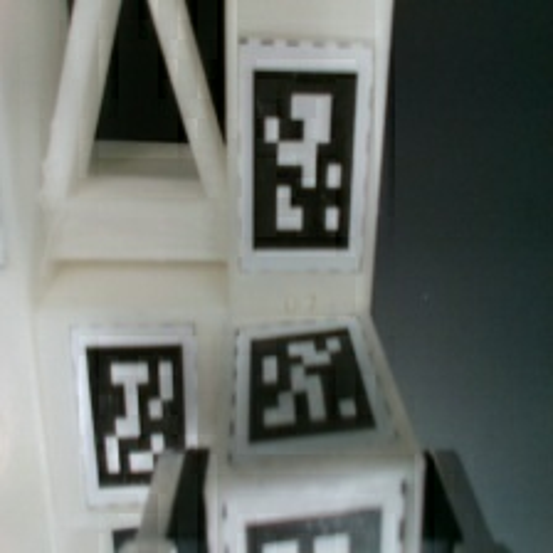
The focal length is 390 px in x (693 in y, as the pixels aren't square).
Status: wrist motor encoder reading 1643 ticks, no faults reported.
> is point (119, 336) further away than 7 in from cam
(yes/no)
No.
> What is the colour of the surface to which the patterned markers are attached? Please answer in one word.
White
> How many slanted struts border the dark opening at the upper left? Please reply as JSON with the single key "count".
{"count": 2}
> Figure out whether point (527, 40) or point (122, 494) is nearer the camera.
Point (122, 494).
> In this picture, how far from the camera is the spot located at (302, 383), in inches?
Around 2.7 in.
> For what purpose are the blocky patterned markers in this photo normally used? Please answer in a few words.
Visual tracking and pose estimation
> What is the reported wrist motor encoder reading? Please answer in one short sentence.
The wrist motor encoder reading is 1643 ticks.
